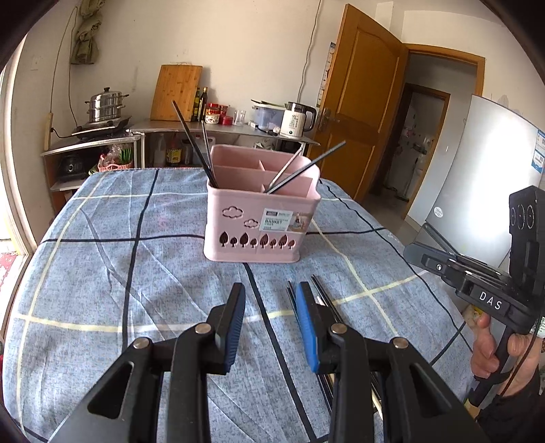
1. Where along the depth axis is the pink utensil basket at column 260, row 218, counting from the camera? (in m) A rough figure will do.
Around 0.27 metres.
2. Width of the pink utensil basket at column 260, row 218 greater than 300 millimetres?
No.
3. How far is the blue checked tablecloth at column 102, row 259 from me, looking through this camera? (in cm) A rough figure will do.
Around 23 centimetres.
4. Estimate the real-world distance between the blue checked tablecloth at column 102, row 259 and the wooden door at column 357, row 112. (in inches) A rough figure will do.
Around 69 inches.
